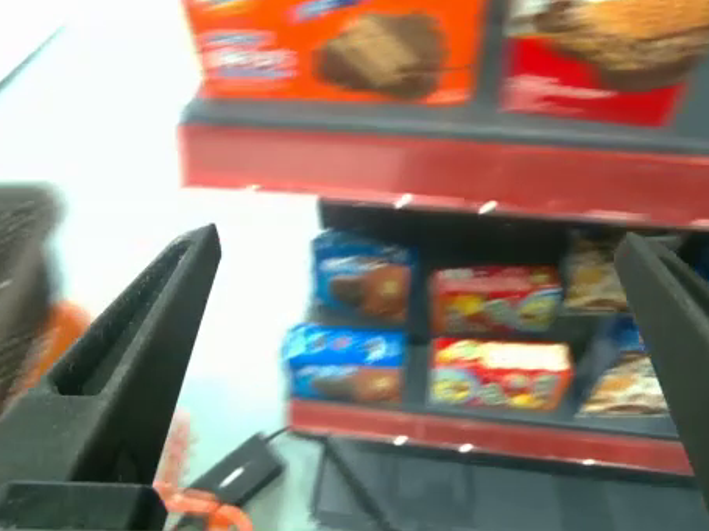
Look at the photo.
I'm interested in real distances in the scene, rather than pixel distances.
distance from the point at (644,66) to the point at (405,184) is roughly 14.0 centimetres
Seen from the camera, of the point at (589,117) and the point at (248,394) the further one is the point at (248,394).
Measured from the camera, the farther of the point at (27,324) and the point at (292,452) is the point at (292,452).
The direct distance between the point at (27,324) and the point at (589,117) works out to 37.6 centimetres.
Measured from the camera, the point at (206,153) is 31.8 centimetres away.
